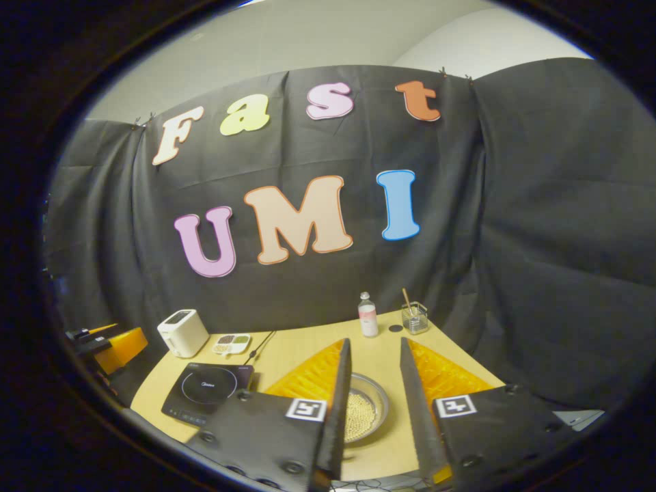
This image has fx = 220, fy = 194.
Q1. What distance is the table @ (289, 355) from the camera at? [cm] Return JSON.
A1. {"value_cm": 68.2}

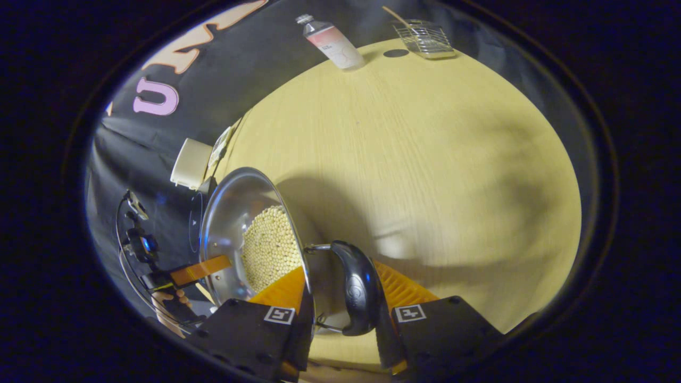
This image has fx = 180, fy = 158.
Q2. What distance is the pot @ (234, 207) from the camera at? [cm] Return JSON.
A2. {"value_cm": 24.4}

